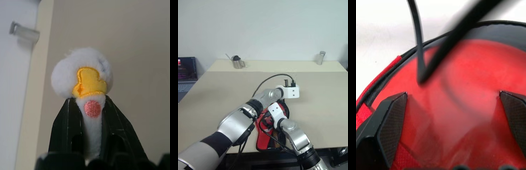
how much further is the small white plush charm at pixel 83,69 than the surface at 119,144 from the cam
~2.0 centimetres
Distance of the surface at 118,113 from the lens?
~7.2 centimetres
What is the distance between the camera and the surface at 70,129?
~6.2 centimetres
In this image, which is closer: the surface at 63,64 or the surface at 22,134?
the surface at 63,64
